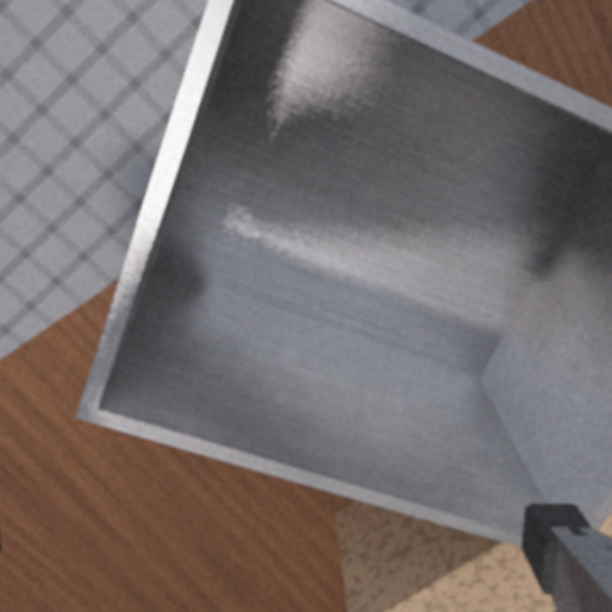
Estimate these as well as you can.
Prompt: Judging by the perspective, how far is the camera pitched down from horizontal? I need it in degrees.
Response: 67

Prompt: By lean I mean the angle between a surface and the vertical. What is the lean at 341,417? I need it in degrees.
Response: 0

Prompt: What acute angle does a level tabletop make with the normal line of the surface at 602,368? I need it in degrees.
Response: 0

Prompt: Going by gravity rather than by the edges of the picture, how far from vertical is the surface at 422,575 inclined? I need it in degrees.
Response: 0

